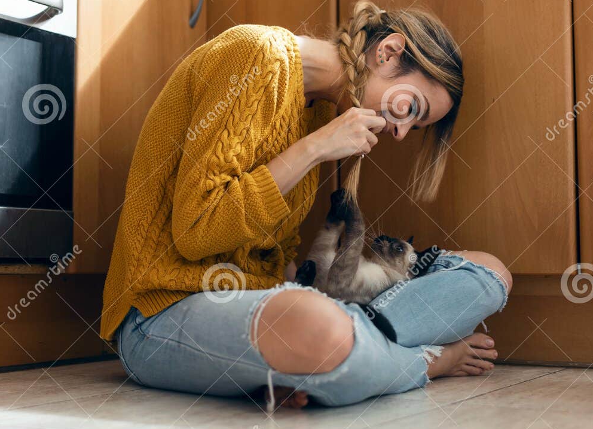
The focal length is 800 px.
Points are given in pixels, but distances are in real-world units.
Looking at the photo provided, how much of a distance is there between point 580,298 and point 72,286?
1.08m

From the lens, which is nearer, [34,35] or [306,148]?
[306,148]

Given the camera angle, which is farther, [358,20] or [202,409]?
[358,20]

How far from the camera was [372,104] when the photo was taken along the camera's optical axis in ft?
4.76

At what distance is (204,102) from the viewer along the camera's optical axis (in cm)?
130

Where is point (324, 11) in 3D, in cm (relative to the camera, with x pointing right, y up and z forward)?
(6, 46, 180)

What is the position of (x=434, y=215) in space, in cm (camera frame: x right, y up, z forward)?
(30, 0, 172)

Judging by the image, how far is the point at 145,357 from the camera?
1330 millimetres

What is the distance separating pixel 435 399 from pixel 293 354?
28 centimetres

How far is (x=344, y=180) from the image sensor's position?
68.5 inches

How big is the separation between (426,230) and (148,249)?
26.0 inches

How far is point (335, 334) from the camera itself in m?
1.13

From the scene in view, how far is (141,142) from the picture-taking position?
1.42 meters

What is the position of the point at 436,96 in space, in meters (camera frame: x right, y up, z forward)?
(0.26, 0.22, 1.49)

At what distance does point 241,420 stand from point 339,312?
20cm

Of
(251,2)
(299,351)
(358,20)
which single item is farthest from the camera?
(251,2)

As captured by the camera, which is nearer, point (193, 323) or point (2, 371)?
point (193, 323)

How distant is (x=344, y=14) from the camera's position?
1.78 metres

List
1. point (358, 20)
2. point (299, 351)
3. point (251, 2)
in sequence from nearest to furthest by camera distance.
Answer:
point (299, 351)
point (358, 20)
point (251, 2)

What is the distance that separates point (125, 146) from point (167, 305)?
58 cm

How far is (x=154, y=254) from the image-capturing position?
4.34 ft

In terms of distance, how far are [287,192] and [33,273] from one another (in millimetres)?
612

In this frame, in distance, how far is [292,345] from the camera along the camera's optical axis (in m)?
1.15
